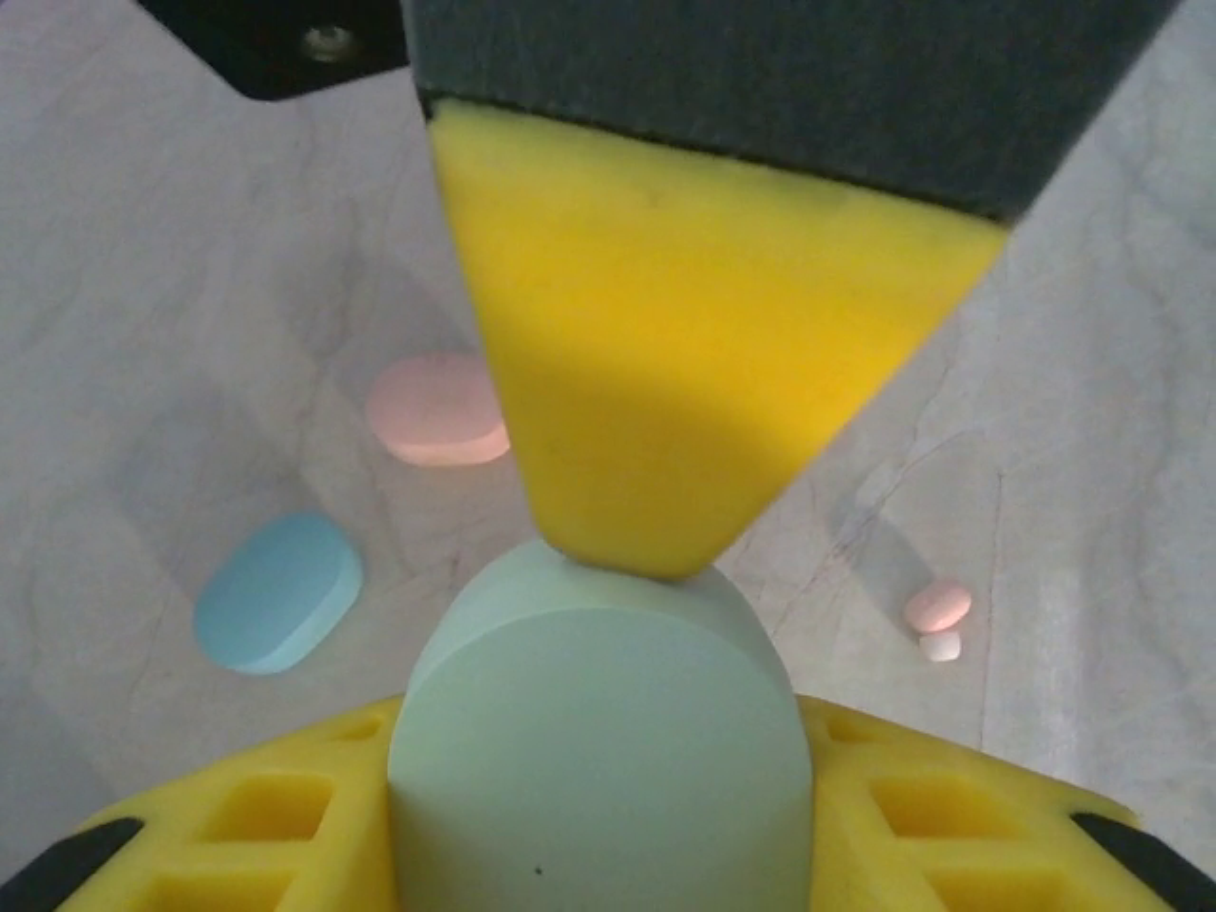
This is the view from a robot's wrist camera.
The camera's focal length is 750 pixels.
(1) If the blue case near [278, 589] were knocked straight sideways toward the farther of the photo's left and right edges, which edge would it head for, left or right?
a. right b. left
Solution: a. right
(2) Is the blue case near [278, 589] lost if only the right half of the frame is kept?
a. no b. yes
Solution: b. yes
